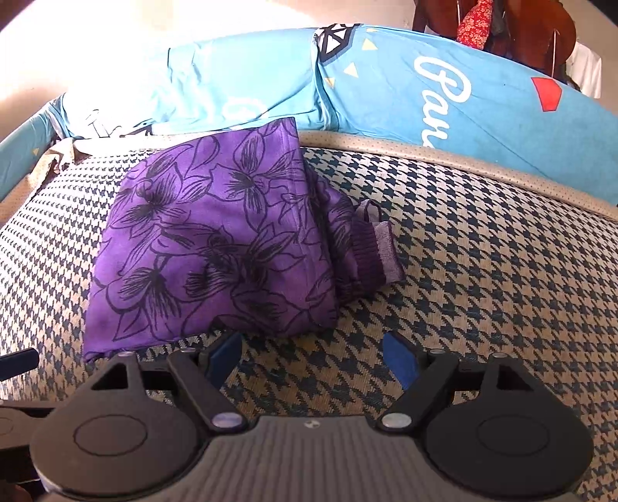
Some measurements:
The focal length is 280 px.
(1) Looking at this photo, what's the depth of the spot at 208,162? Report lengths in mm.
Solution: 286 mm.
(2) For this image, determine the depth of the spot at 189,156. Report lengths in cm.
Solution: 28.9 cm.
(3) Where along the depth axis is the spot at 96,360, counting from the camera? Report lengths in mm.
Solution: 204 mm.
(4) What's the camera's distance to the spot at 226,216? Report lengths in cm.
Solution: 25.1 cm.
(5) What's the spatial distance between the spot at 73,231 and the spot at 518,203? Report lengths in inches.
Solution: 24.8 in.
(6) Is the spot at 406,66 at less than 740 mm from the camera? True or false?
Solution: True.
